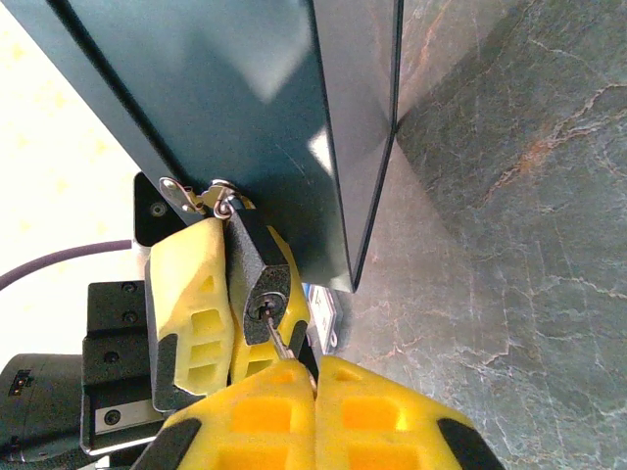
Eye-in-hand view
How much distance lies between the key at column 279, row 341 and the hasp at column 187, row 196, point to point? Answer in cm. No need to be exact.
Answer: 6cm
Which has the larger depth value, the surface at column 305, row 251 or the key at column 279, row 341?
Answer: The surface at column 305, row 251
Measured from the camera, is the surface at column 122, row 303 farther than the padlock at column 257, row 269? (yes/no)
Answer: Yes
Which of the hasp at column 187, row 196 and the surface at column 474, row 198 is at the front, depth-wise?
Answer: The hasp at column 187, row 196
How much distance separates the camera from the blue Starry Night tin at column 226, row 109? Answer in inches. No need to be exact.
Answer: 4in
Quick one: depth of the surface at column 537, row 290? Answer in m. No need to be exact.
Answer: 0.14m
